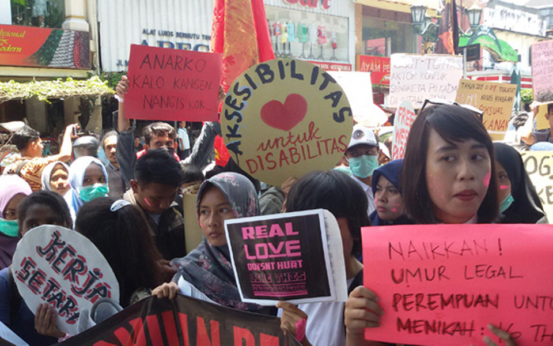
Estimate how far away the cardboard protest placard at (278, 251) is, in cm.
173.2
